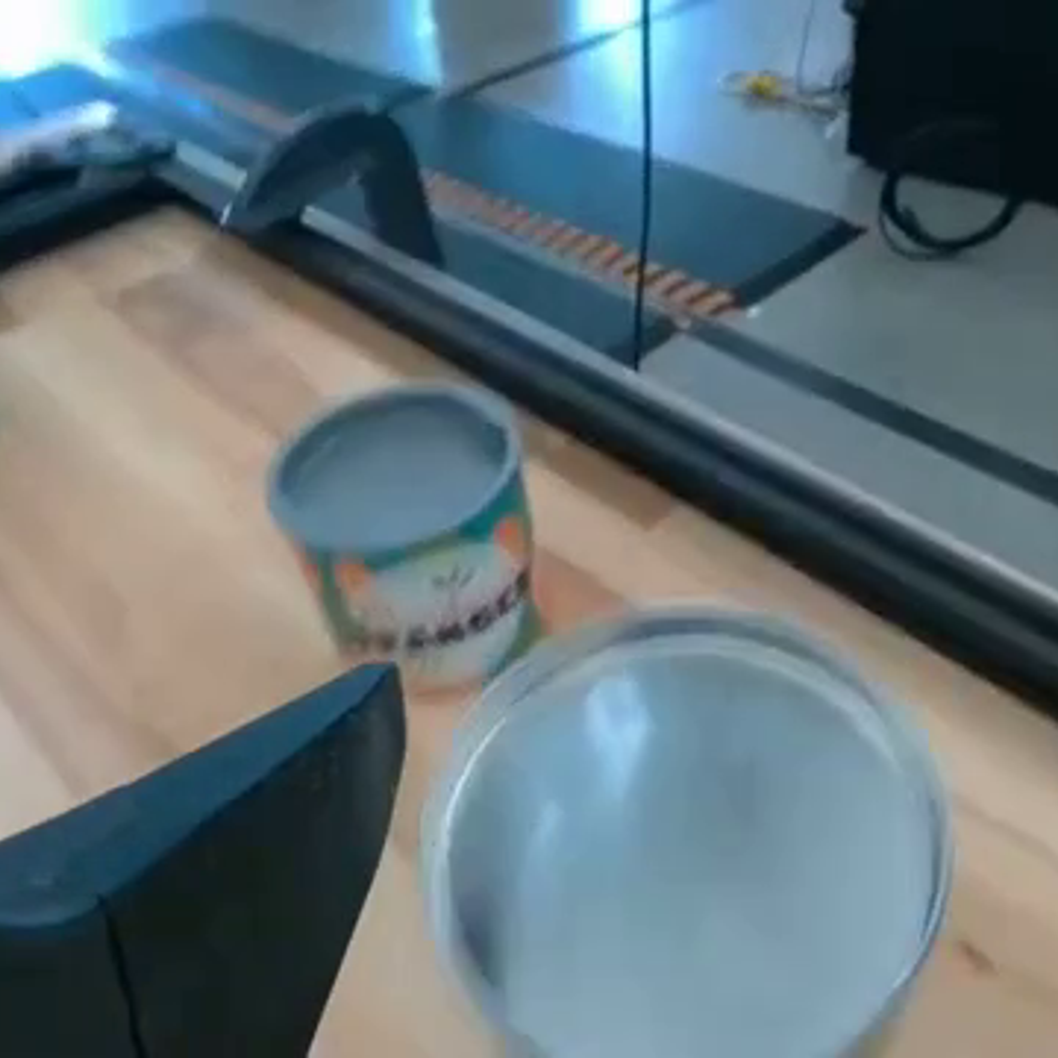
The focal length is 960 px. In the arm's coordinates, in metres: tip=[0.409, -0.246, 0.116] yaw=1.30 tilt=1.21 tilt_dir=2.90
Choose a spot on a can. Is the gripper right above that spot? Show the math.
Can: pixel (398, 486)
Going straight down, the gripper lands: below the image
Offset right in the image ≈ -0.081 m
Offset up in the image ≈ 0.119 m
Image right, in the arm's axes = (cos(yaw), sin(yaw)) = (cos(1.30), sin(1.30)) = (0.267, 0.964)
Image up, in the arm's axes = (-sin(yaw), cos(yaw)) = (-0.964, 0.267)
Move = offset right × image right + offset up × image up = -0.081 × (0.267, 0.964) + 0.119 × (-0.964, 0.267) = (-0.136, -0.046) m
New position = tip + move = (0.409, -0.246) + (-0.136, -0.046) = (0.273, -0.292) m
Distance to move = √((-0.136)² + (-0.046)²) = 0.144 m
Lined up (within 0.02 m)? 0.144 ≥ 0.02, so no
